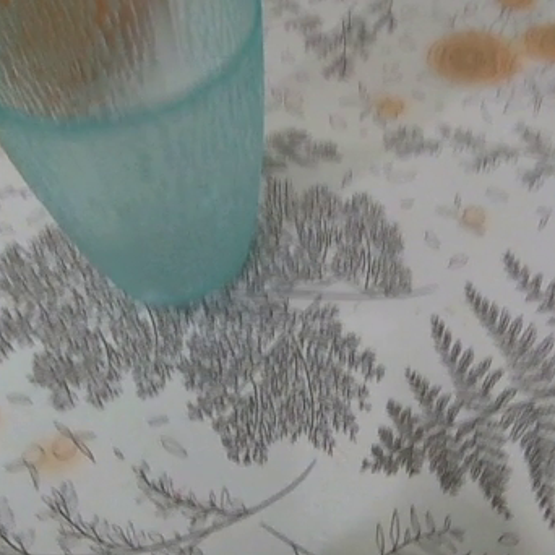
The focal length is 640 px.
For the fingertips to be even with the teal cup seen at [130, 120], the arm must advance 0.06 m.
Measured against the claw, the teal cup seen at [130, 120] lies left.
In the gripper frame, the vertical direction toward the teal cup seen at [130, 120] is up.
